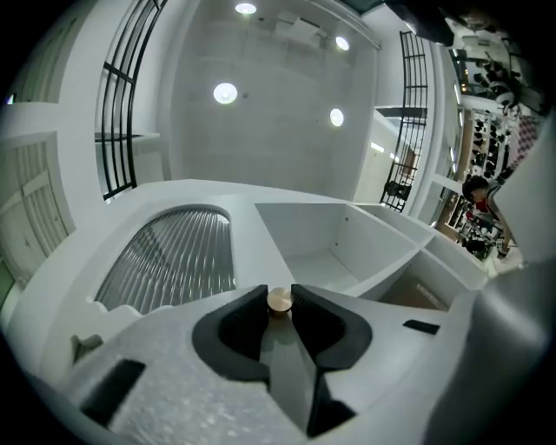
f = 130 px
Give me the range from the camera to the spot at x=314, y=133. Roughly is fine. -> 4.1 meters.
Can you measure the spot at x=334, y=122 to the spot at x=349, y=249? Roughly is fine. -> 4.6 meters.
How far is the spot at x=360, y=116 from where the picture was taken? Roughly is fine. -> 3.7 meters.
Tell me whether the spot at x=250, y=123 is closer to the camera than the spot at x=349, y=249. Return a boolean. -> False
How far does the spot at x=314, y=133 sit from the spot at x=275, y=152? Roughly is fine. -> 1.6 meters.
